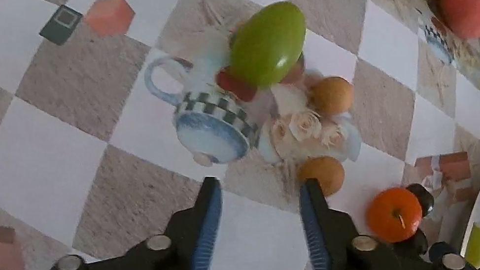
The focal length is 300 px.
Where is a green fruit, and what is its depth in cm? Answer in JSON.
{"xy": [270, 42], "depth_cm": 16.0}
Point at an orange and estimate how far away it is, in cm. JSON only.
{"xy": [393, 211], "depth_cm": 16.9}
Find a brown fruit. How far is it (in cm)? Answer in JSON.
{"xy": [325, 169], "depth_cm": 16.4}
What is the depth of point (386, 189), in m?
0.184
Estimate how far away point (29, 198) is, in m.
0.122
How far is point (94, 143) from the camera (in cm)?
14.3
